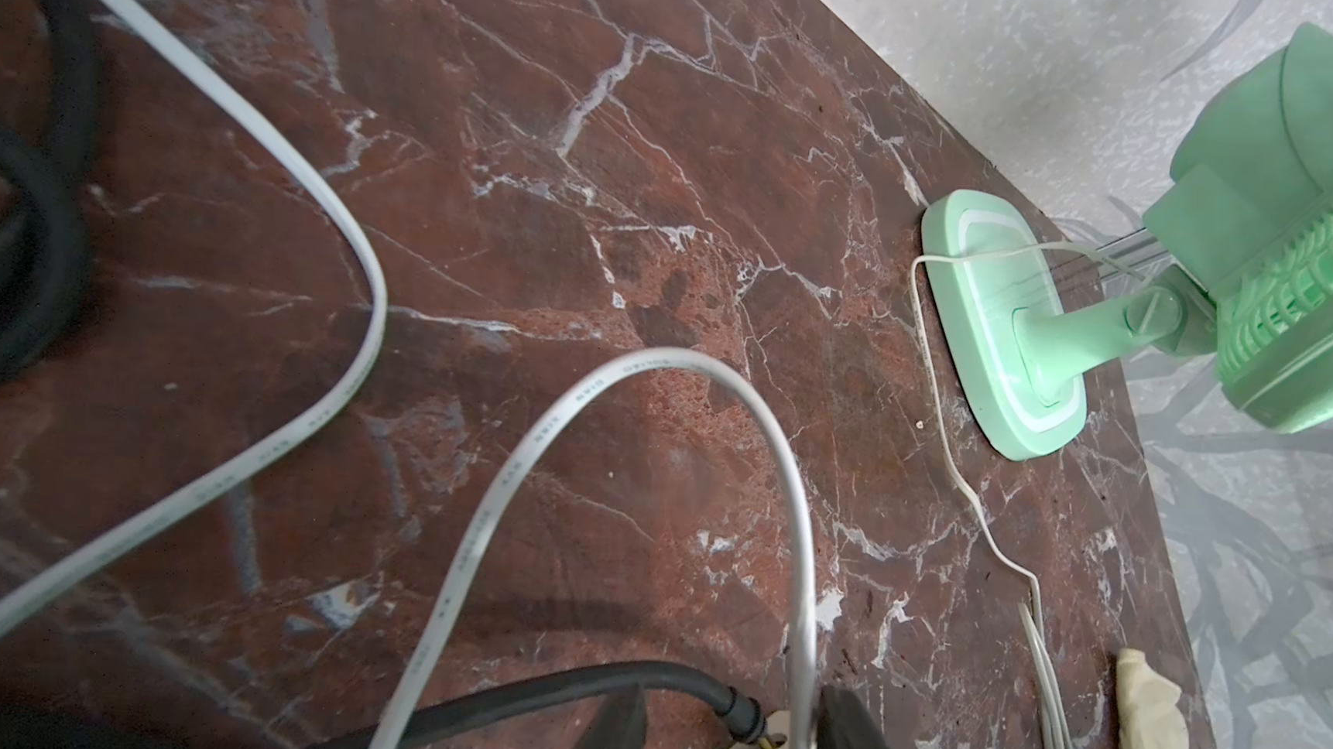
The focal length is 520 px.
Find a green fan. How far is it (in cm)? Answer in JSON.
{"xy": [1314, 220], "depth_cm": 25.6}
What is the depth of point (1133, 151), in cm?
54.8
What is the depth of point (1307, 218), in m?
0.26
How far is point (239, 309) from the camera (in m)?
0.12
